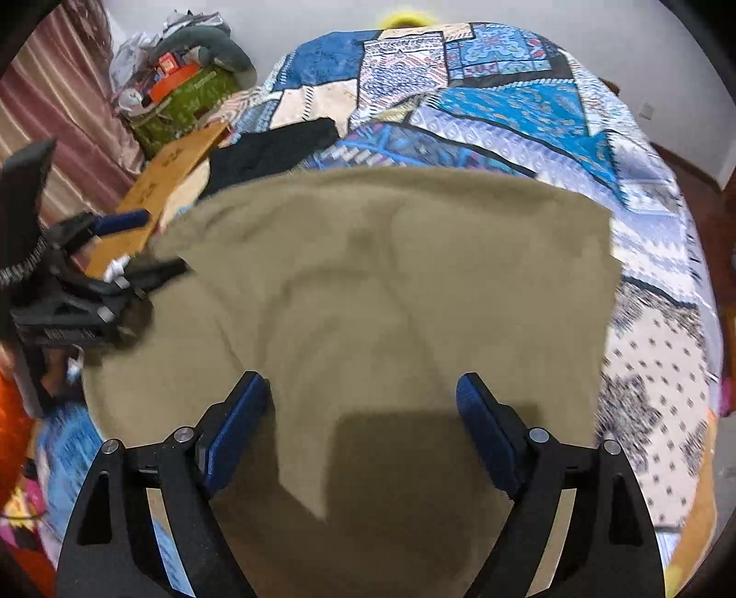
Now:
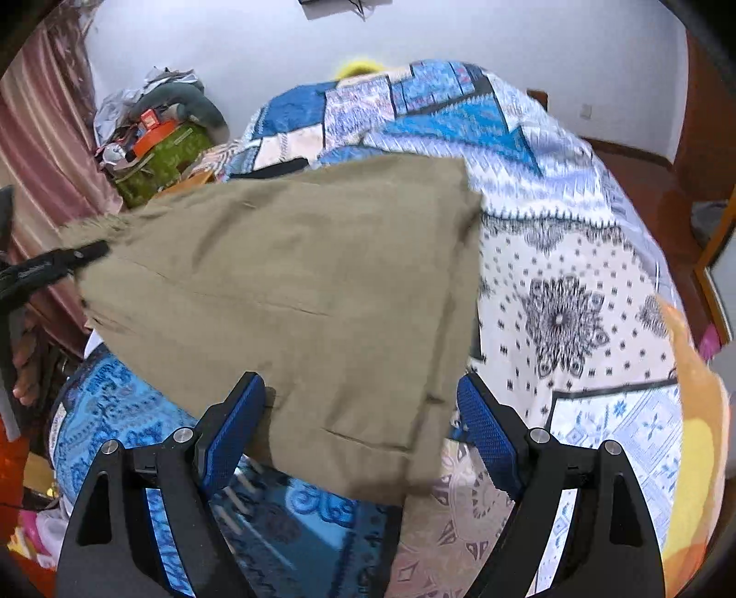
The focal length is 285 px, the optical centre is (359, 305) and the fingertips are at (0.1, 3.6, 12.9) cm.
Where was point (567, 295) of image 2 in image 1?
[628, 406]
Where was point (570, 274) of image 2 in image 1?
[637, 375]
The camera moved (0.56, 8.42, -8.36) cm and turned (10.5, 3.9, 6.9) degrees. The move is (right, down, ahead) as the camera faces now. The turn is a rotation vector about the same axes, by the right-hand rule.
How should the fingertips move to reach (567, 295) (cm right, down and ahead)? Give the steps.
In image 1: (628, 406)
Lens distortion: too large to triangulate
Depth ≈ 21.2 cm
Right of the camera ≈ 19.2 cm
Down from the camera ≈ -1.0 cm
Offset = (right, down, depth) − fingertips = (19.2, -1.0, 21.2) − (0.1, 3.6, 12.9) = (19.1, -4.6, 8.3) cm
Between the fingers? no
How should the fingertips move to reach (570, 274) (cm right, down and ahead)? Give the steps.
In image 1: (637, 375)
Lens distortion: too large to triangulate
Depth ≈ 22.6 cm
Right of the camera ≈ 20.9 cm
Down from the camera ≈ -3.1 cm
Offset = (right, down, depth) − fingertips = (20.9, -3.1, 22.6) − (0.1, 3.6, 12.9) = (20.8, -6.7, 9.7) cm
Between the fingers? no
